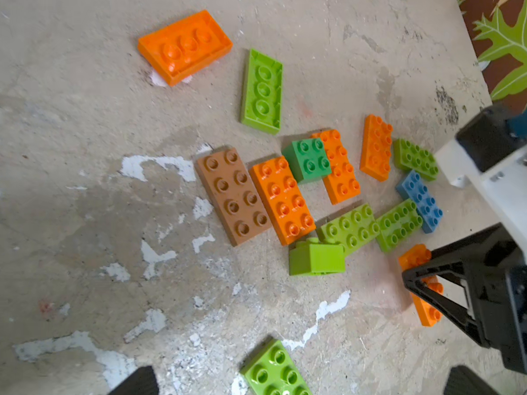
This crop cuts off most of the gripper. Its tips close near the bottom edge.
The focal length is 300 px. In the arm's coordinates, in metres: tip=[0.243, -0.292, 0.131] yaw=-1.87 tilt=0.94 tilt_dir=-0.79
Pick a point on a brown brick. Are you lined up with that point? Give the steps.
Brown brick: pixel (236, 195)
Where the gripper would land if it went straight down: (204, 353)
Gap right in the image ≈ 0.010 m
Gap up in the image ≈ 0.100 m
Image right, in the arm's axes = (cos(yaw), sin(yaw)) = (cos(-1.87), sin(-1.87)) = (-0.295, -0.956)
Image up, in the arm's axes = (-sin(yaw), cos(yaw)) = (0.956, -0.295)
Move = gap right · image right + gap up · image up = 0.010 · (-0.295, -0.956) + 0.100 · (0.956, -0.295) = (0.093, -0.039) m
Goal = tip + move = (0.243, -0.292) + (0.093, -0.039) = (0.336, -0.331) m
Length of the move = √(0.093² + (-0.039)²) = 0.101 m
Lined up (within 0.02 m)? 0.101 ≥ 0.02, so no
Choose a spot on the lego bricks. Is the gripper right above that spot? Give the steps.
Lego bricks: pixel (349, 225)
Where the gripper would land if it went straight down: (204, 353)
Gap right in the image ≈ 0.114 m
Gap up in the image ≈ 0.095 m
Image right, in the arm's axes = (cos(yaw), sin(yaw)) = (cos(-1.87), sin(-1.87)) = (-0.295, -0.956)
Image up, in the arm's axes = (-sin(yaw), cos(yaw)) = (0.956, -0.295)
Move = gap right · image right + gap up · image up = 0.114 · (-0.295, -0.956) + 0.095 · (0.956, -0.295) = (0.057, -0.137) m
Goal = tip + move = (0.243, -0.292) + (0.057, -0.137) = (0.300, -0.429) m
Length of the move = √(0.057² + (-0.137)²) = 0.148 m
Lined up (within 0.02 m)? 0.148 ≥ 0.02, so no
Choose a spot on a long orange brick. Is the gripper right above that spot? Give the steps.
Long orange brick: pixel (284, 199)
Where the gripper would land if it went straight down: (204, 353)
Gap right in the image ≈ 0.049 m
Gap up in the image ≈ 0.105 m
Image right, in the arm's axes = (cos(yaw), sin(yaw)) = (cos(-1.87), sin(-1.87)) = (-0.295, -0.956)
Image up, in the arm's axes = (-sin(yaw), cos(yaw)) = (0.956, -0.295)
Move = gap right · image right + gap up · image up = 0.049 · (-0.295, -0.956) + 0.105 · (0.956, -0.295) = (0.086, -0.078) m
Goal = tip + move = (0.243, -0.292) + (0.086, -0.078) = (0.329, -0.370) m
Length of the move = √(0.086² + (-0.078)²) = 0.116 m
Lined up (within 0.02 m)? 0.116 ≥ 0.02, so no
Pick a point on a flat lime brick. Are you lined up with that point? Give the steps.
Flat lime brick: pixel (399, 225)
Where the gripper would land if it went straight down: (204, 353)
Gap right in the image ≈ 0.183 m
Gap up in the image ≈ 0.106 m
Image right, in the arm's axes = (cos(yaw), sin(yaw)) = (cos(-1.87), sin(-1.87)) = (-0.295, -0.956)
Image up, in the arm's axes = (-sin(yaw), cos(yaw)) = (0.956, -0.295)
Move = gap right · image right + gap up · image up = 0.183 · (-0.295, -0.956) + 0.106 · (0.956, -0.295) = (0.047, -0.206) m
Goal = tip + move = (0.243, -0.292) + (0.047, -0.206) = (0.290, -0.498) m
Length of the move = √(0.047² + (-0.206)²) = 0.211 m
Lined up (within 0.02 m)? 0.211 ≥ 0.02, so no
